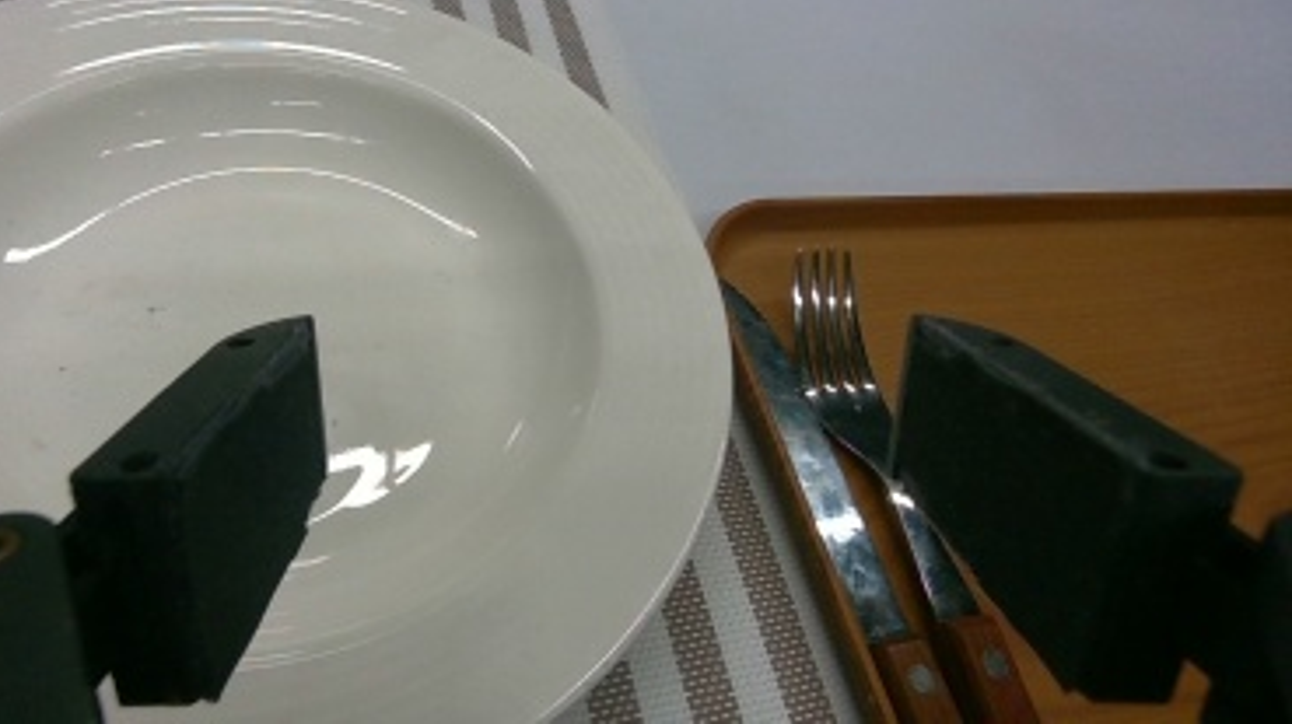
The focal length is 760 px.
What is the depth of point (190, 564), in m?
0.066
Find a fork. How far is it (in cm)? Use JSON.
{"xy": [835, 372], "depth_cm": 22.0}
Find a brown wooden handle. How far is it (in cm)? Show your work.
Position in the image: (978, 662)
Edge pixels: (954, 687), (1012, 663)
Size in pixels = sqrt((1012 - 954)**2 + (687 - 663)**2) = 63 px
Physical size ~ 1.4 cm
Depth = focal length * physical size / size in pixels = 760 * 1.4 / 63 = 16.9 cm
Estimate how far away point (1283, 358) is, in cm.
27.4
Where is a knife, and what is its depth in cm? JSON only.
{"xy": [775, 372], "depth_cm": 21.9}
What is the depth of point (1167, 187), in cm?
33.3
